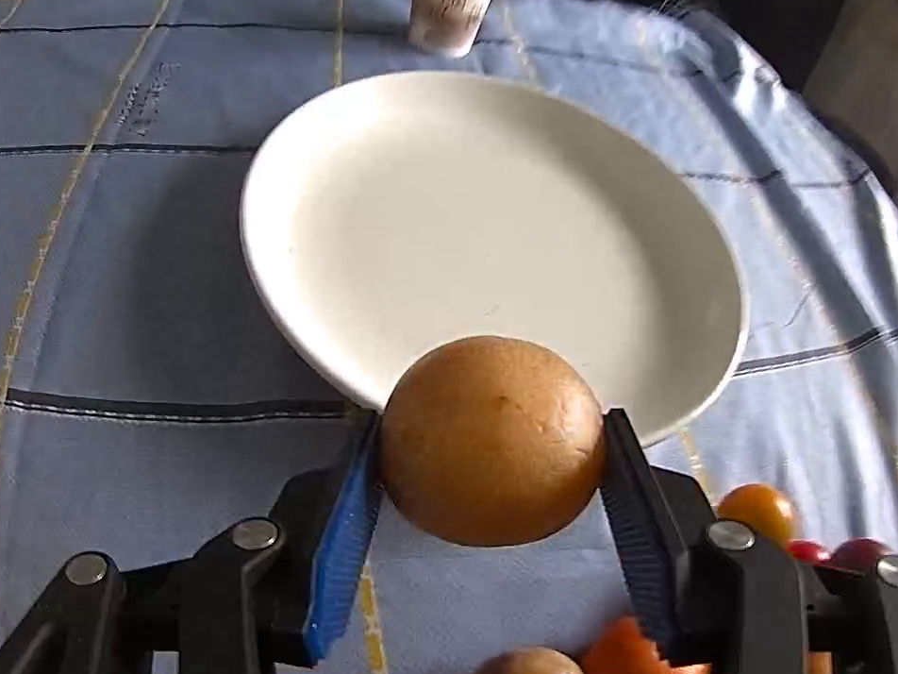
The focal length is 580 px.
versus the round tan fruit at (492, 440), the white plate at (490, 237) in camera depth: farther
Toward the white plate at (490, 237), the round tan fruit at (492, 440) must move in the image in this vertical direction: up.
